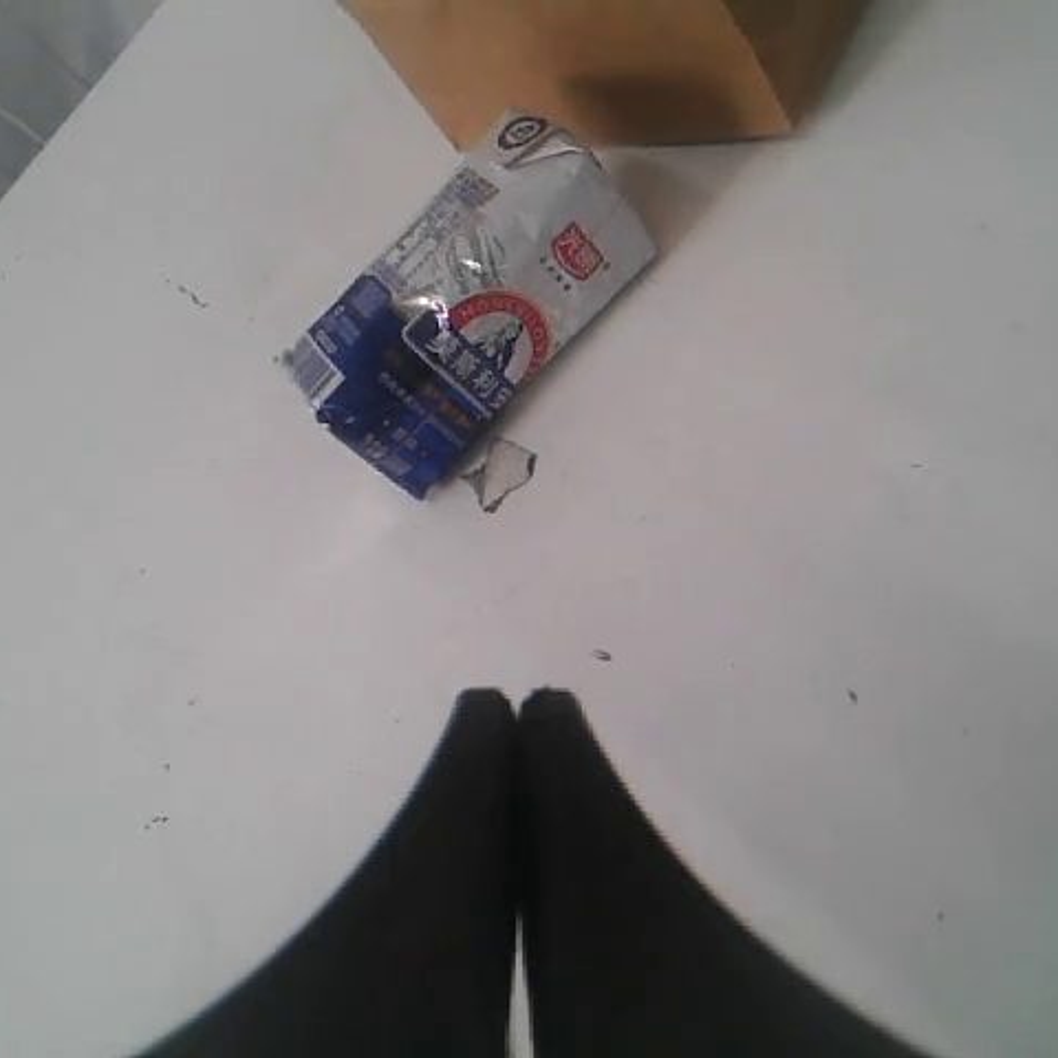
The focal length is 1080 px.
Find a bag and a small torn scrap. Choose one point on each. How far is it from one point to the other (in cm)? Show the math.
Bag: at (624, 71), depth ≈ 30.3 cm
Small torn scrap: at (508, 468), depth ≈ 30.4 cm
Gap in the image plane ≈ 11.5 cm
Depth gap = 30.4 − 30.3 = 0.1 cm
Distance = √(gap in the image plane² + depth gap²) = √(11.5² + 0.1²) = 11.5 cm
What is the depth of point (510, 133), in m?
0.293
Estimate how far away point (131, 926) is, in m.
0.302
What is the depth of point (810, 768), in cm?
21.6
